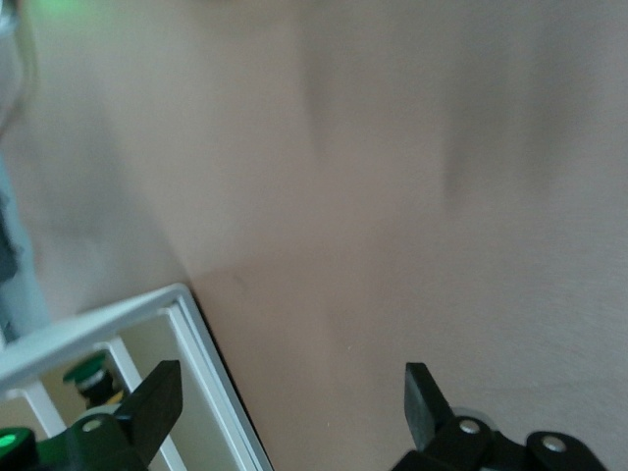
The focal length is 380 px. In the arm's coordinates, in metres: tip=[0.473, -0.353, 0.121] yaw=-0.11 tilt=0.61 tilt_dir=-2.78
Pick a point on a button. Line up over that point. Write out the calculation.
Button: at (87, 374)
Spot straight below the gripper: (398, 275)
Error right in the image ≈ -0.257 m
Error up in the image ≈ -0.121 m
Image right, in the arm's axes = (cos(yaw), sin(yaw)) = (cos(-0.11), sin(-0.11)) = (0.994, -0.110)
Image up, in the arm's axes = (-sin(yaw), cos(yaw)) = (0.110, 0.994)
Move = error right × image right + error up × image up = -0.257 × (0.994, -0.110) + (-0.121) × (0.110, 0.994) = (-0.269, -0.092) m
Target = tip + move = (0.473, -0.353) + (-0.269, -0.092) = (0.204, -0.445) m
Length of the move = √((-0.269)² + (-0.092)²) = 0.284 m
Lined up before the move (within 0.02 m)? 0.284 ≥ 0.02, so no
